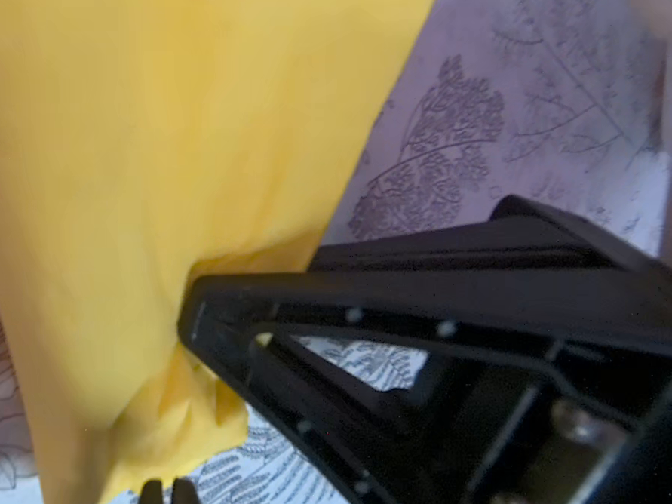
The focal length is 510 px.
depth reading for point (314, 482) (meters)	0.182
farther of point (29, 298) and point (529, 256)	point (529, 256)
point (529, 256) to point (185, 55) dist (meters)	0.083
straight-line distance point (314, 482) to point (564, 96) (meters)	0.163
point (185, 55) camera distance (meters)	0.080
